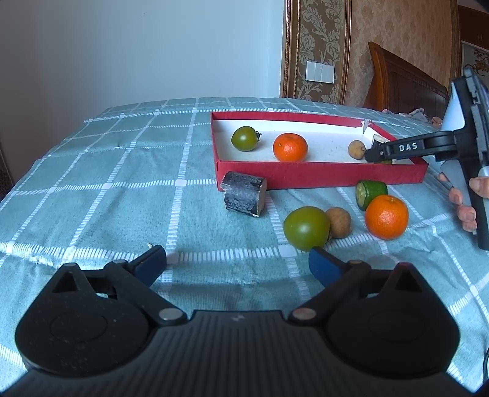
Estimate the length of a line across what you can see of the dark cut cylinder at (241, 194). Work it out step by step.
Physical size ~ 3.2 cm
Opposite edges: (238, 212), (246, 174)
Size in pixels = sqrt((246 - 238)**2 + (212 - 174)**2) = 39 px
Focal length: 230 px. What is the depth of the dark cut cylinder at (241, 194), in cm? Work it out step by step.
Depth = focal length * physical size / size in pixels = 230 * 3.2 / 39 = 18.9 cm
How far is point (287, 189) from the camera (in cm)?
24.0
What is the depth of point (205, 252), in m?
0.166
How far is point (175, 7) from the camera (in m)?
0.605
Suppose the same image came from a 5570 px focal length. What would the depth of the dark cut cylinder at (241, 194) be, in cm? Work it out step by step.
Depth = focal length * physical size / size in pixels = 5570 * 3.2 / 39 = 457.0 cm
